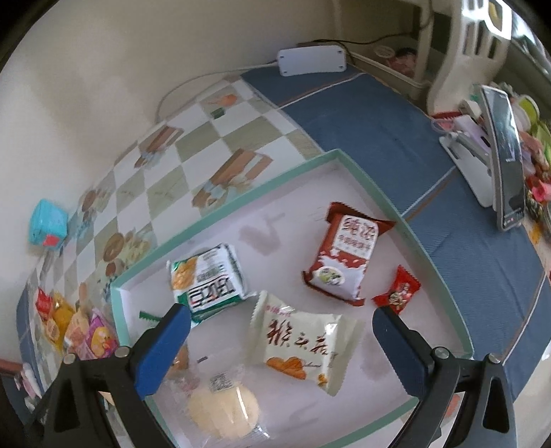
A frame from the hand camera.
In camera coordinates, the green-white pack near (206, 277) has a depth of 17 cm.
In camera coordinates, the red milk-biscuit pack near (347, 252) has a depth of 16 cm.
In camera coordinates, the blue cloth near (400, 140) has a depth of 23 cm.
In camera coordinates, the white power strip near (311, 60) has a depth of 31 cm.
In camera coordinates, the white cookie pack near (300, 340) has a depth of 15 cm.
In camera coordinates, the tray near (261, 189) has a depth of 20 cm.
